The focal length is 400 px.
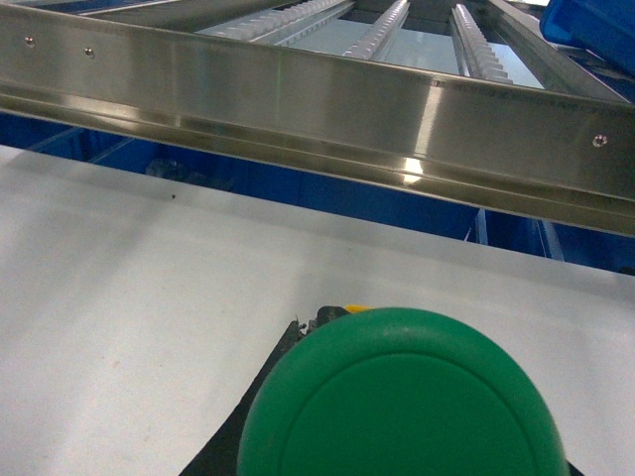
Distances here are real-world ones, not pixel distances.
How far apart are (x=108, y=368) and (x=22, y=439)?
2.49 inches

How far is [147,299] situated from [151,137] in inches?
5.69

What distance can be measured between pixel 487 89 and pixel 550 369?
0.233 meters

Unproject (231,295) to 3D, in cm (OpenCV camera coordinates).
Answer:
(-8.3, 4.5, 35.5)

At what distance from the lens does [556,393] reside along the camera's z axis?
317mm

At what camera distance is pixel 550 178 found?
0.303m

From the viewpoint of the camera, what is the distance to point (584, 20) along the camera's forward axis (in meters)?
0.422

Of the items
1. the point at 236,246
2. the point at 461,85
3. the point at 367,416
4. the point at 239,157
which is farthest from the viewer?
the point at 236,246

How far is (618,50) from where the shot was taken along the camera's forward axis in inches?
14.84

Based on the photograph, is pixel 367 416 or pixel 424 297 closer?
pixel 367 416

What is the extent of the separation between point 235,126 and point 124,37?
11.0 cm

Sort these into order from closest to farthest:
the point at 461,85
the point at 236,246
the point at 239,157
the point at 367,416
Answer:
the point at 367,416 < the point at 461,85 < the point at 239,157 < the point at 236,246

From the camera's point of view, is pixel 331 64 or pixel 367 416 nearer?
pixel 367 416

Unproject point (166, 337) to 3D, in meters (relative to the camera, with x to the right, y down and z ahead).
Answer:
(-0.129, 0.076, 0.322)

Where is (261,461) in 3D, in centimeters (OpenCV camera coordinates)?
(-1.0, 3.4, 6.2)

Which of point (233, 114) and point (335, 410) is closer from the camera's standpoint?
point (335, 410)

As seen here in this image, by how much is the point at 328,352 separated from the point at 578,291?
1.362ft

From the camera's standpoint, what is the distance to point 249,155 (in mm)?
347

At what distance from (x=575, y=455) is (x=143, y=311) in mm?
354

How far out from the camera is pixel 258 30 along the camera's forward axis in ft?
1.711

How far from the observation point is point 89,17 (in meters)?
0.358

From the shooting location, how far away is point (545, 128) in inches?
11.15

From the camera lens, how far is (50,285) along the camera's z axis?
35.0 cm
